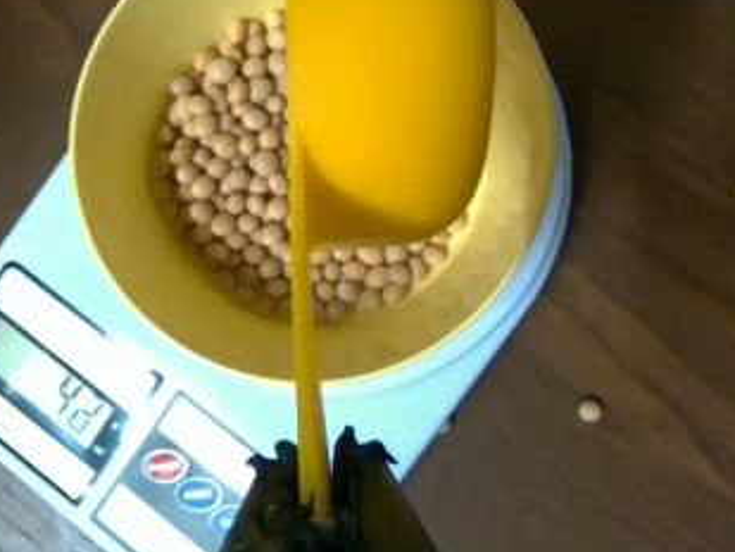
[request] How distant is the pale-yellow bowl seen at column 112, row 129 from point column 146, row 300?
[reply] 4.8 cm
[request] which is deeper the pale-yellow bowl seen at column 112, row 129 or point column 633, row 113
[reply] point column 633, row 113
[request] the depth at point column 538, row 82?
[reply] 18.1 cm
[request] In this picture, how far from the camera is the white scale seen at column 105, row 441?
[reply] 25.3 cm
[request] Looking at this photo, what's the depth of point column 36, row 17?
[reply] 27.5 cm
